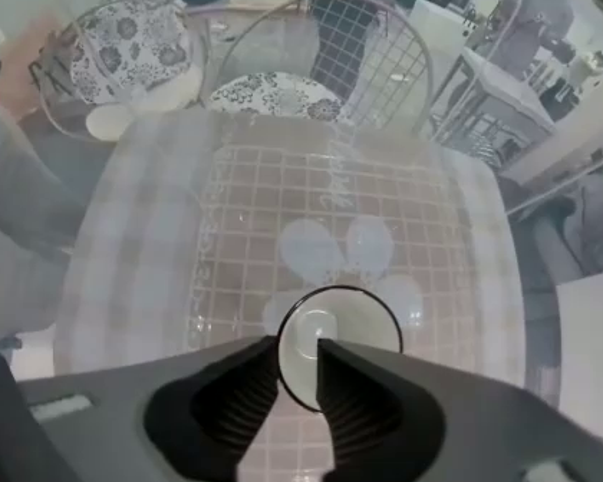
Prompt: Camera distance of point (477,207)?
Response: Somewhere near 28.4 cm.

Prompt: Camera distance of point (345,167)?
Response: Somewhere near 27.3 cm.

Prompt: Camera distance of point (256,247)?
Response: Somewhere near 22.9 cm.

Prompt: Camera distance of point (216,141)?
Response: Somewhere near 26.3 cm.

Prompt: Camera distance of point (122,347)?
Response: Somewhere near 17.6 cm.

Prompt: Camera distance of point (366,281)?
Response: Somewhere near 23.1 cm.

